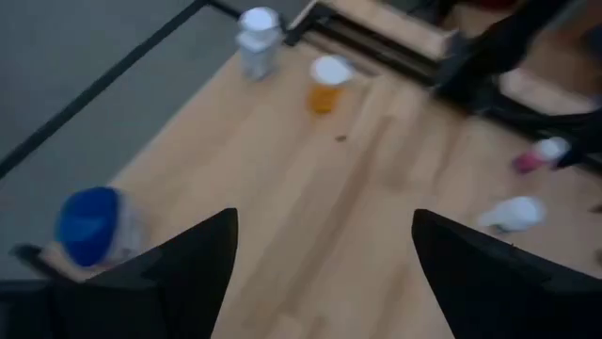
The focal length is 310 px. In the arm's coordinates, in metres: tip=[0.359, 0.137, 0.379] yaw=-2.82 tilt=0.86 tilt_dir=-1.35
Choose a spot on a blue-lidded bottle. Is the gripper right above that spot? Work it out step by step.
Blue-lidded bottle: pixel (89, 226)
Going straight down, the gripper lands at: (282, 311)
Offset right in the image ≈ -0.164 m
Offset up in the image ≈ 0.041 m
Image right, in the arm's axes = (cos(yaw), sin(yaw)) = (cos(-2.82), sin(-2.82)) = (-0.949, -0.316)
Image up, in the arm's axes = (-sin(yaw), cos(yaw)) = (0.316, -0.949)
Move = offset right × image right + offset up × image up = -0.164 × (-0.949, -0.316) + 0.041 × (0.316, -0.949) = (0.169, 0.013) m
New position = tip + move = (0.359, 0.137) + (0.169, 0.013) = (0.528, 0.150) m
Length of the move = √(0.169² + 0.013²) = 0.169 m
Lined up (within 0.02 m)? 0.169 ≥ 0.02, so no
